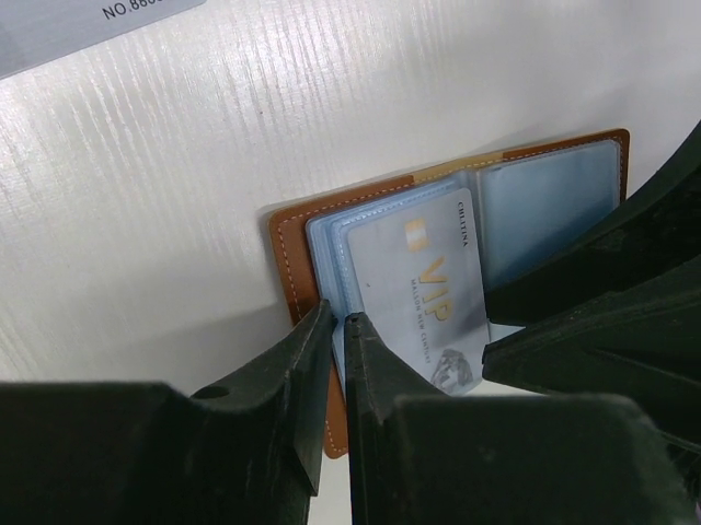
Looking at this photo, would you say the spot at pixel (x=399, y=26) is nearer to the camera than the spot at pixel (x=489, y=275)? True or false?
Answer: True.
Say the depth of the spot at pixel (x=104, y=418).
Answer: ~3.3cm.
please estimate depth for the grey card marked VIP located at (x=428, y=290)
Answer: ~16.7cm.
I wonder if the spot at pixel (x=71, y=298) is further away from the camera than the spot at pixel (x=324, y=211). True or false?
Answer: False.
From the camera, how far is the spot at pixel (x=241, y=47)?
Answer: ~12.7cm.
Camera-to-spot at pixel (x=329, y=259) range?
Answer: ~14.7cm.
